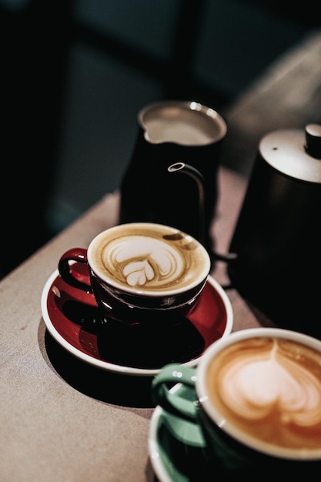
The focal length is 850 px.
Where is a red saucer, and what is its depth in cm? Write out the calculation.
Position in the image: (85, 320)
Opposite edges: (45, 322), (231, 329)
Size in pixels = sqrt((231 - 45)^2 + (329 - 322)^2) = 186 px
True size: about 14.1 cm
Depth = focal length * true size / size in pixels = 850 * 14.1 / 186 = 64.4 cm
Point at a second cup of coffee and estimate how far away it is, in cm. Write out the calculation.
Position in the image: (142, 272)
Opposite edges: (58, 267), (208, 275)
Size in pixels = sqrt((208 - 58)^2 + (275 - 267)^2) = 150 px
True size: about 10.8 cm
Depth = focal length * true size / size in pixels = 850 * 10.8 / 150 = 61.2 cm
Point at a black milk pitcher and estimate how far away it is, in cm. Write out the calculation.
Position in the image: (178, 181)
Opposite edges: (167, 224), (184, 102)
Size in pixels = sqrt((184 - 167)^2 + (224 - 102)^2) = 123 px
True size: about 10.4 cm
Depth = focal length * true size / size in pixels = 850 * 10.4 / 123 = 71.9 cm
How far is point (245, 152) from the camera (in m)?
0.954
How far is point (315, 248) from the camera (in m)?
0.654
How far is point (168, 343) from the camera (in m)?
0.632
